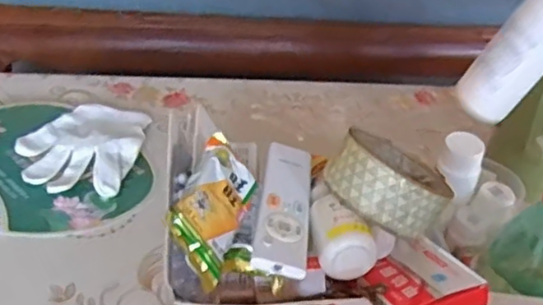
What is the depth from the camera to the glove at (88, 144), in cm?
67.6
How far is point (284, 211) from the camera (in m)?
0.445
